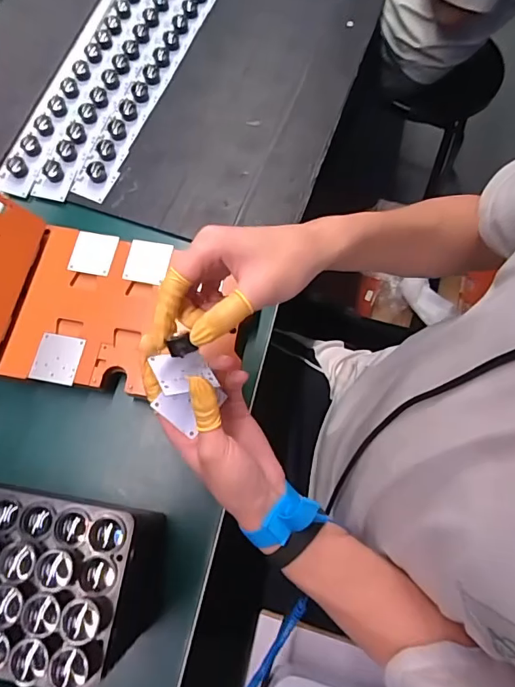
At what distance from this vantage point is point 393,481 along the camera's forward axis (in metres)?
0.373

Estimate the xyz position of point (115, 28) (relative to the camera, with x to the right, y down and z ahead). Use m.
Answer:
(-0.198, -0.438, 0.617)

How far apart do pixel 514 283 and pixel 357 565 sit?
0.806 ft

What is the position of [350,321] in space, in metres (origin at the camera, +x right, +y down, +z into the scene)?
(0.173, -0.044, 0.874)

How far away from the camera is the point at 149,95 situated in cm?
58.0

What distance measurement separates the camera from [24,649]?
26.1 centimetres

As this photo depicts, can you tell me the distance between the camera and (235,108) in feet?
1.901

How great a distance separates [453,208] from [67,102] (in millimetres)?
485

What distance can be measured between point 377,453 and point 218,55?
21.25 inches

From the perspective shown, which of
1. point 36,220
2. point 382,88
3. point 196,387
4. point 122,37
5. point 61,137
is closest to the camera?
point 196,387

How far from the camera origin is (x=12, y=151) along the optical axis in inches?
21.15

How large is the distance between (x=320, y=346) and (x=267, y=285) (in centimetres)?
38.2

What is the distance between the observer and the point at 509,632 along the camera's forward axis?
246mm

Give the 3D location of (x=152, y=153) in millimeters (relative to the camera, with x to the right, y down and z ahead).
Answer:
(-132, -237, 556)

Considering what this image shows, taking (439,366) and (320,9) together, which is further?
(320,9)

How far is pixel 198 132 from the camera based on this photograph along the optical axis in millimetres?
568

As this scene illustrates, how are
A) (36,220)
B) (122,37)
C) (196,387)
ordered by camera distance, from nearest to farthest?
(196,387), (36,220), (122,37)

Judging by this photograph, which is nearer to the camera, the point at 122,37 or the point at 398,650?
the point at 398,650

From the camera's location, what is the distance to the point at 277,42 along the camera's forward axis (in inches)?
24.58

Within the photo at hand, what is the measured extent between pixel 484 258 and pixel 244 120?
1.085 ft

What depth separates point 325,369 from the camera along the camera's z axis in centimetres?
65.7

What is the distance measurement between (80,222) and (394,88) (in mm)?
723

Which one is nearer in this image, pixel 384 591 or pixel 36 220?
pixel 384 591
